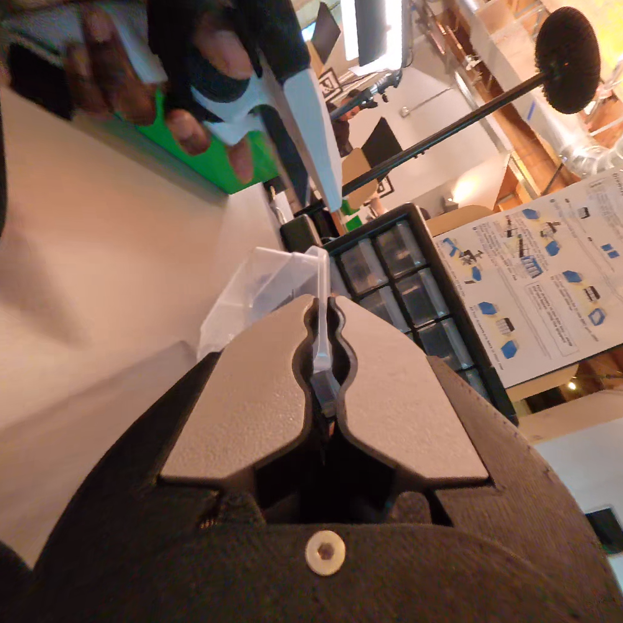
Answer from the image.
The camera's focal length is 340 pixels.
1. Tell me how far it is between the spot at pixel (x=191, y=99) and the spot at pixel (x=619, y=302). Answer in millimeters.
661 mm
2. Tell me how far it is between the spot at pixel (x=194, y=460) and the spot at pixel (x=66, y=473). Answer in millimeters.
124 mm
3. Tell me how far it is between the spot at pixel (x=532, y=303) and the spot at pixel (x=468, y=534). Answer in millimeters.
596 mm
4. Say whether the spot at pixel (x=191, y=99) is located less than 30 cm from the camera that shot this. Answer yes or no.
Yes
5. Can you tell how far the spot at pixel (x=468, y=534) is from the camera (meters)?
0.054 m
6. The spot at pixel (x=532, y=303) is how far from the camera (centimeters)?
54.0 cm
